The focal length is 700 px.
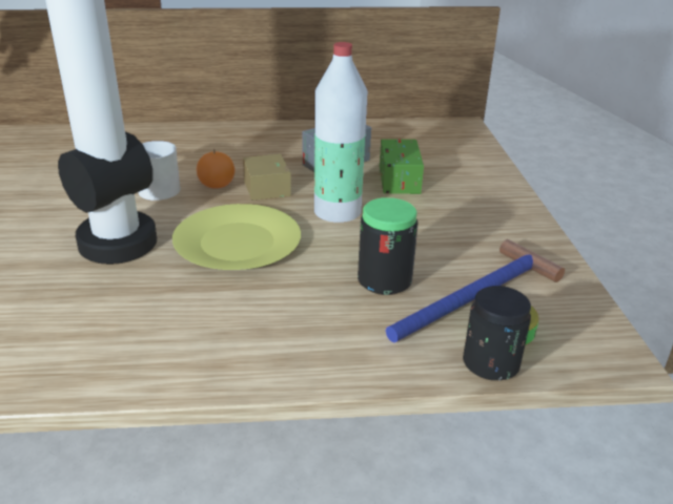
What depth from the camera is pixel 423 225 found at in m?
1.271

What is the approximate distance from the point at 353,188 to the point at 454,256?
0.713 feet

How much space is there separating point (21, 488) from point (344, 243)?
1108 millimetres

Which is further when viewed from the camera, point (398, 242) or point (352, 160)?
point (352, 160)

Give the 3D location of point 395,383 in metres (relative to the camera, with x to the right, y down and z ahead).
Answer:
(0.078, 0.173, 0.917)

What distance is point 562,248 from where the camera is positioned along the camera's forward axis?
121.5 cm

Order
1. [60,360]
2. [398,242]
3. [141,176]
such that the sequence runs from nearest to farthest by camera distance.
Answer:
[60,360], [398,242], [141,176]

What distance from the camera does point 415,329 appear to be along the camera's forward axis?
0.993m

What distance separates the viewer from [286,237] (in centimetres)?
119.9

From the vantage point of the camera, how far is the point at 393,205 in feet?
3.469

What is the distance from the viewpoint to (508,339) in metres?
0.882

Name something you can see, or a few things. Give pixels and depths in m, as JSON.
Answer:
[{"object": "jar", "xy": [387, 246], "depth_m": 1.029}, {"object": "mug", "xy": [162, 171], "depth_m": 1.299}, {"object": "bottle", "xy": [340, 139], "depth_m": 1.185}]

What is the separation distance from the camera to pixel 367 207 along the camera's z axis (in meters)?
1.050

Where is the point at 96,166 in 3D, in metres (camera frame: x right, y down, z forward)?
(-0.366, -0.131, 1.051)

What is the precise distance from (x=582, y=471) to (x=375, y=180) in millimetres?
976

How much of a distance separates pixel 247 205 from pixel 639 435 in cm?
131.2

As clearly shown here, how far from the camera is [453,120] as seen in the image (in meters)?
1.707

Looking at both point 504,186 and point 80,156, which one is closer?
point 80,156
